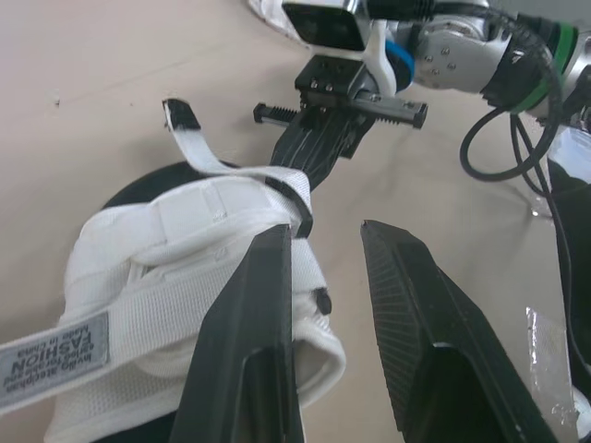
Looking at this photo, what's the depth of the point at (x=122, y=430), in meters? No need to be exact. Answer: around 0.12 meters
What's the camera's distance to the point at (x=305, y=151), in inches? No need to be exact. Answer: around 8 inches
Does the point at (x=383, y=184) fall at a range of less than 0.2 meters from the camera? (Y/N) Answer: N
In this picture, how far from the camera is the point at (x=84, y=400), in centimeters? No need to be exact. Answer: around 12 centimeters
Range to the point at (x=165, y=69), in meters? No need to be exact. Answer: around 0.34 meters
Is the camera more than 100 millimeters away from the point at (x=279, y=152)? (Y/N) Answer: Y
